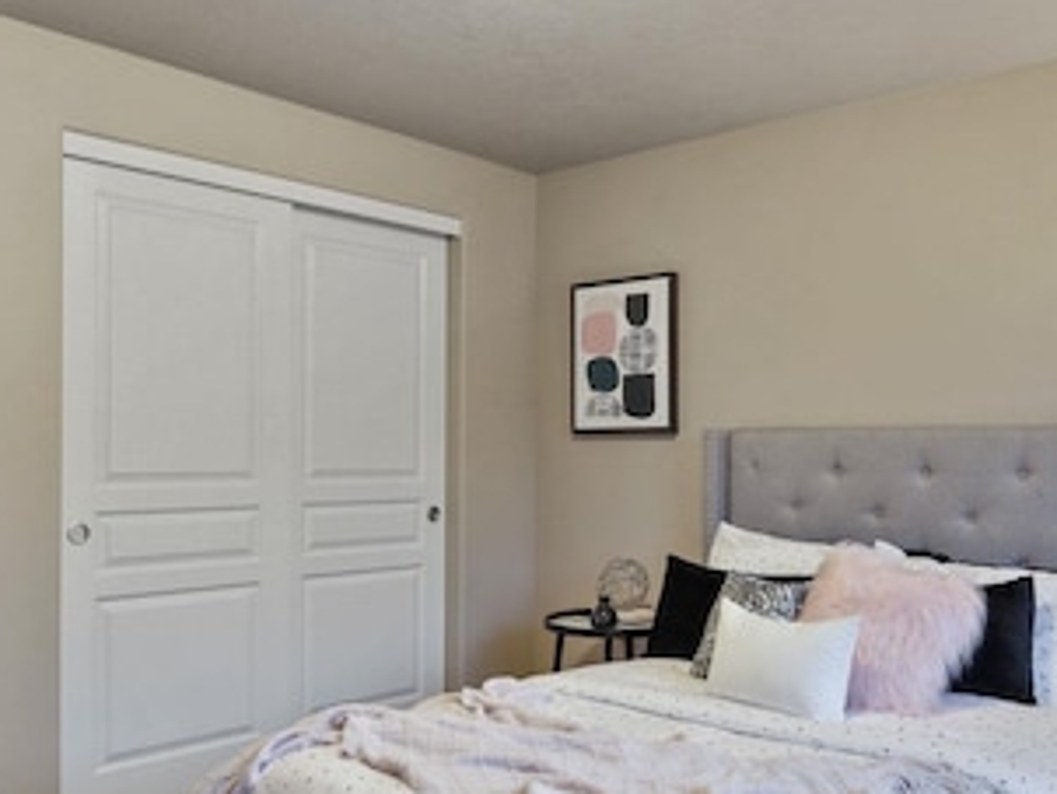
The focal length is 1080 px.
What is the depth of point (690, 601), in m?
3.371
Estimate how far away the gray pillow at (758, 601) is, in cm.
301.8
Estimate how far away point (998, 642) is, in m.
2.791
